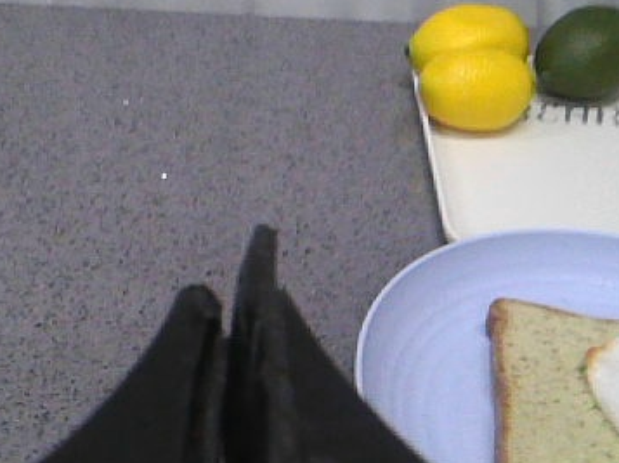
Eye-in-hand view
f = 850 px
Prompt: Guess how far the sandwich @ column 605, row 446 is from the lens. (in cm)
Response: 34.0

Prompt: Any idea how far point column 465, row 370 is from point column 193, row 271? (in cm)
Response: 14.5

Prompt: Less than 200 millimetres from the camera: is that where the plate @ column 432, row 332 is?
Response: Nope

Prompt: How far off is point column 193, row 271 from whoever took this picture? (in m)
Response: 0.445

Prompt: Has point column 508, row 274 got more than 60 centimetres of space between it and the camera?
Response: Nope

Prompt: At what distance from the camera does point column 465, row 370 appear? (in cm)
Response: 39.6

